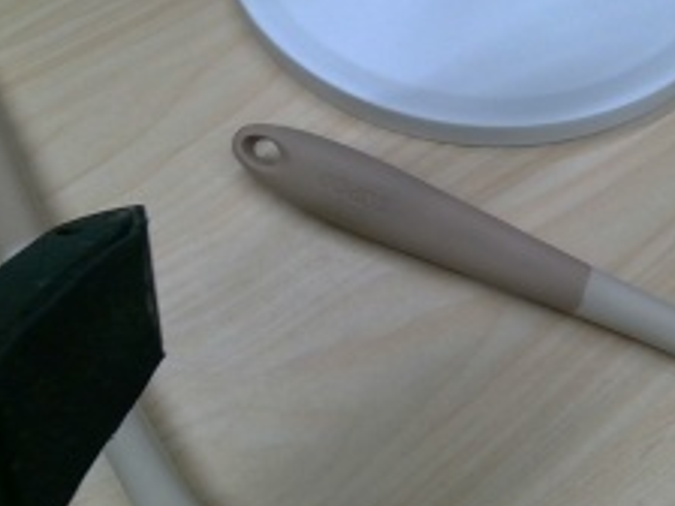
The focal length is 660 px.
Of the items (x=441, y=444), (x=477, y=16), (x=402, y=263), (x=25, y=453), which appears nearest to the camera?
(x=25, y=453)

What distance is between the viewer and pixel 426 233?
0.196m

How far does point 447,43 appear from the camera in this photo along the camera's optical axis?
22.6cm

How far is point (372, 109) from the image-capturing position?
8.74 inches

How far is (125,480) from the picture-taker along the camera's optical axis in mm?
181

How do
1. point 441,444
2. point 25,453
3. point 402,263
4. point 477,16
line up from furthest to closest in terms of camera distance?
point 477,16
point 402,263
point 441,444
point 25,453

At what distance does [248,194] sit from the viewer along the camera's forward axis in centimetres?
22.2

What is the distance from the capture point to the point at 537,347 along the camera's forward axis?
192mm

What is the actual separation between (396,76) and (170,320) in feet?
0.357

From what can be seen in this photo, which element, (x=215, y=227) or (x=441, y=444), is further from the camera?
(x=215, y=227)

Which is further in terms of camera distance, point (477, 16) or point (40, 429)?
point (477, 16)

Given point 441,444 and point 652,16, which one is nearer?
point 441,444

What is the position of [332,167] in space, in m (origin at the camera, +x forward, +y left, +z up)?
(0.202, 0.001, 0.026)

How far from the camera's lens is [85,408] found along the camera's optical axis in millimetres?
81

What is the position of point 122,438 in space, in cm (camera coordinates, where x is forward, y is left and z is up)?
(18.2, 5.6, -4.9)

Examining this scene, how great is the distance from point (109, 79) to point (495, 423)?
0.180 metres

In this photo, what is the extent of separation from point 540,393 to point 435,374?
0.102 ft

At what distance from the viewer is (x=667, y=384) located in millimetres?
183

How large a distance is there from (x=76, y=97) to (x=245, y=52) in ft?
0.203

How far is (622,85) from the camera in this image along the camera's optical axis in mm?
211

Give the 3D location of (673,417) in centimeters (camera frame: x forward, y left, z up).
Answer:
(17.9, -9.7, -4.7)

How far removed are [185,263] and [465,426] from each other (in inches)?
3.96

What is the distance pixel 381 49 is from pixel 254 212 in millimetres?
72
